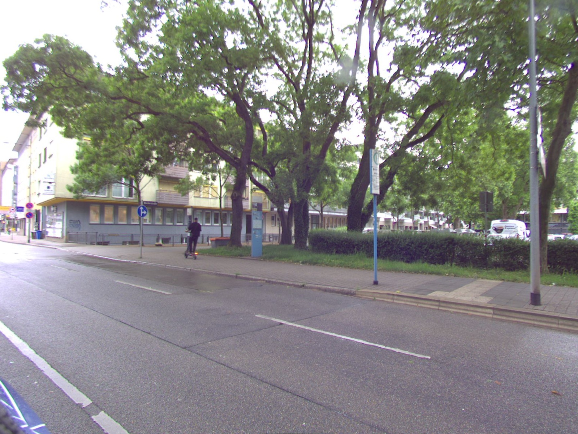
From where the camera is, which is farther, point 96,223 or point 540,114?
point 96,223

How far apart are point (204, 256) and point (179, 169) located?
2327cm

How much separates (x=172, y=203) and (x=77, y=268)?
2541cm

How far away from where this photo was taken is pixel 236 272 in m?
12.4

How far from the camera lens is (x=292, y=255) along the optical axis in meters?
15.8

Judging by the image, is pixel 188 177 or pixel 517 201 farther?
pixel 517 201

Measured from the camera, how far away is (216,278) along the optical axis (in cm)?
1209

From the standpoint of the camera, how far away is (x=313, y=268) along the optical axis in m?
13.0

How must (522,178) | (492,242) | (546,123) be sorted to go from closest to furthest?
(492,242) → (546,123) → (522,178)

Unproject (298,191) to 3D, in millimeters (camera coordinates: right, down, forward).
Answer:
(534, -1433, 20797)

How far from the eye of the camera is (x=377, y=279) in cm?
1028

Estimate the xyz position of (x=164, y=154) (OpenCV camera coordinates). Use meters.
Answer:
(-8.26, -4.01, 24.07)

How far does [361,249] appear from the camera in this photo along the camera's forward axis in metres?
15.7

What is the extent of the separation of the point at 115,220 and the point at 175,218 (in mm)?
6579

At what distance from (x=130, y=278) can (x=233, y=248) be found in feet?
26.7

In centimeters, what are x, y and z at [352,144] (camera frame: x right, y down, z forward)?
(404, -448, 2301)

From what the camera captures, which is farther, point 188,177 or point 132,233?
point 132,233

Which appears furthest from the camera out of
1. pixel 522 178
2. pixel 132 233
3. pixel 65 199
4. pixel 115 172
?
pixel 522 178

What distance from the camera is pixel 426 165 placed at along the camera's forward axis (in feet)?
65.5

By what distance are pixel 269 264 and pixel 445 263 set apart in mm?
6786

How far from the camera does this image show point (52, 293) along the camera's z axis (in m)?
8.01

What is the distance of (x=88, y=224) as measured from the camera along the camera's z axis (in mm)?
33562

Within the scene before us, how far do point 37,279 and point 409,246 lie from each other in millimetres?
12579
